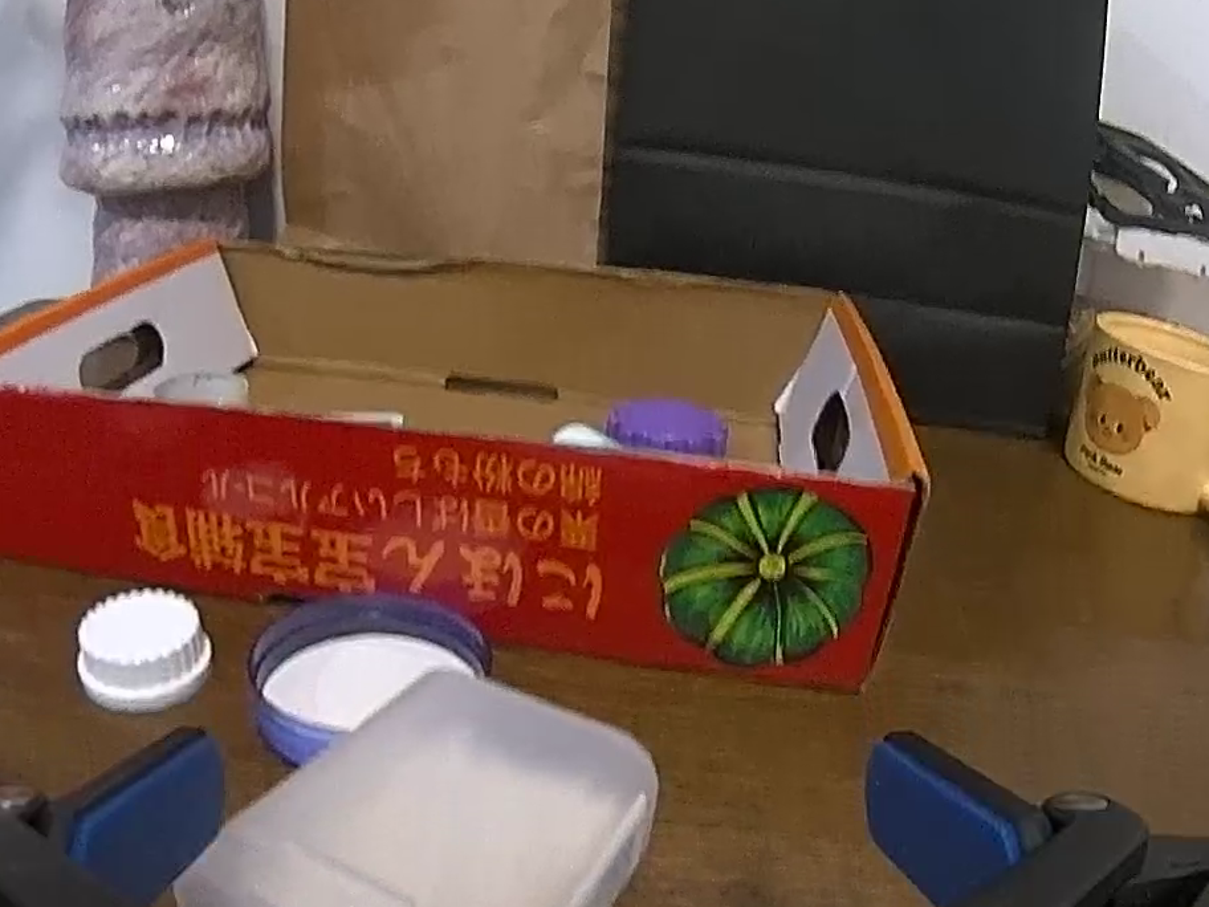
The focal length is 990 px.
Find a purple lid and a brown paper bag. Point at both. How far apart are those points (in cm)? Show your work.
Purple lid: at (667, 424), depth ≈ 42.7 cm
Brown paper bag: at (447, 47), depth ≈ 51.5 cm
Gap across the image ≈ 25.0 cm
Depth gap = 51.5 - 42.7 = 8.8 cm
Straight-line distance = sqrt(gap across the image^2 + depth gap^2) = sqrt(25.0^2 + 8.8^2) = 26.5 cm
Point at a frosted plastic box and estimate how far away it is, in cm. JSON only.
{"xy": [447, 861], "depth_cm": 16.7}
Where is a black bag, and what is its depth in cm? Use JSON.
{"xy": [866, 17], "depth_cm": 43.5}
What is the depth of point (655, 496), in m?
0.27
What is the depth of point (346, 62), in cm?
53.7
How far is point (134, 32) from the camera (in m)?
0.47
